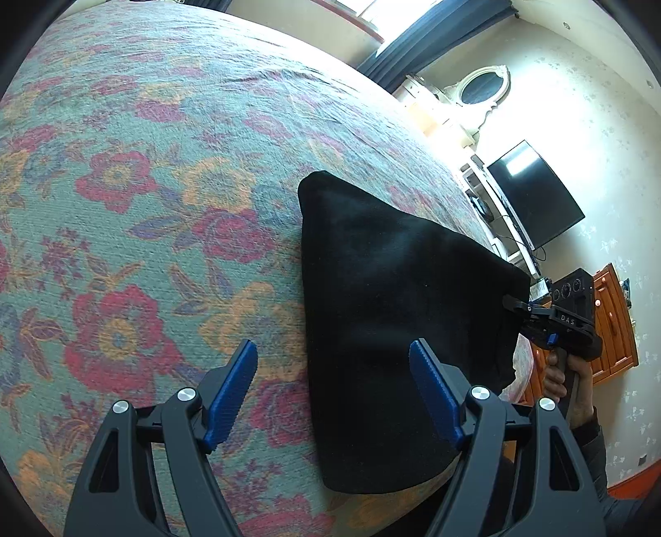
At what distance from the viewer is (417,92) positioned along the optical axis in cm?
221.3

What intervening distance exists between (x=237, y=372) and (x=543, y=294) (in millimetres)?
1967

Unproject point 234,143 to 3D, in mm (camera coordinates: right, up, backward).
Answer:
(-115, 158, -254)

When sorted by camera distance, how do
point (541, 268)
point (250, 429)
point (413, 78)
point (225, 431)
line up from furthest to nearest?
1. point (413, 78)
2. point (541, 268)
3. point (250, 429)
4. point (225, 431)

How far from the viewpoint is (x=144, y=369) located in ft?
0.373

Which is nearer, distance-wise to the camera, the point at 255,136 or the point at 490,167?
the point at 255,136

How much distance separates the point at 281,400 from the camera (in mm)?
160

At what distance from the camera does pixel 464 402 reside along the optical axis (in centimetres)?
6.7

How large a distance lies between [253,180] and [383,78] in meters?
3.266

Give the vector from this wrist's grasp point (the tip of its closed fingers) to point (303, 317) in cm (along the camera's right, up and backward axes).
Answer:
(-2.3, 0.1, -7.4)

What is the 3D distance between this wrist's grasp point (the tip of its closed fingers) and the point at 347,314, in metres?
0.064

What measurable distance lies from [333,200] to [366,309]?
0.360ft

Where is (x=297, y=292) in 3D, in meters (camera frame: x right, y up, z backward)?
(-0.029, -0.013, -0.213)

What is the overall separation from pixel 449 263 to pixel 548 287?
1765mm

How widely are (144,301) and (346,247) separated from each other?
0.552 ft

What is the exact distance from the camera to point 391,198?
1.411 feet

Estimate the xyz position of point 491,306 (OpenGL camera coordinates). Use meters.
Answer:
(0.212, -0.040, -0.288)

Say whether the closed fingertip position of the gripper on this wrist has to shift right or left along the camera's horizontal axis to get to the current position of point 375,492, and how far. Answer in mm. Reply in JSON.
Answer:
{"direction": "right", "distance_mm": 33}

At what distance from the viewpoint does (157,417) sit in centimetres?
6.1

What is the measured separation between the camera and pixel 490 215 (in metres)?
1.767

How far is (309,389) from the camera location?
0.579 ft

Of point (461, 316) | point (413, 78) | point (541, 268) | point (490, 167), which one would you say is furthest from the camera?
point (413, 78)

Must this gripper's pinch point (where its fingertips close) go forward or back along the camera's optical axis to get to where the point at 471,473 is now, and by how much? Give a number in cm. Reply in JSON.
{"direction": "back", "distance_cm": 9.2}

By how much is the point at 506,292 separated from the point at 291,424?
1.015 feet

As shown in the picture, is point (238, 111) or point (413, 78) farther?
point (413, 78)

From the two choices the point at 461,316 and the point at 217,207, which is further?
the point at 461,316

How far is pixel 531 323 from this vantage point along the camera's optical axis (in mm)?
293
